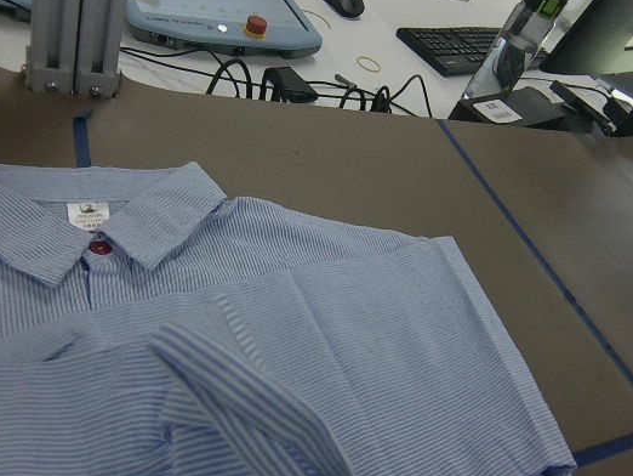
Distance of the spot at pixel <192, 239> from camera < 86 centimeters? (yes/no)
yes
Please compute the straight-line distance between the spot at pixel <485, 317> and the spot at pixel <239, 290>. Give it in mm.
approx. 193 millimeters
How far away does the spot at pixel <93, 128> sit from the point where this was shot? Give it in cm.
approx. 44.7 centimeters
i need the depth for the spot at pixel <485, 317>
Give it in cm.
approx. 43.5 centimeters
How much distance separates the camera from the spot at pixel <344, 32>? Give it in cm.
approx. 102.0 centimeters
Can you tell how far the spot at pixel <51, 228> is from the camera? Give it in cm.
approx. 36.4 centimeters
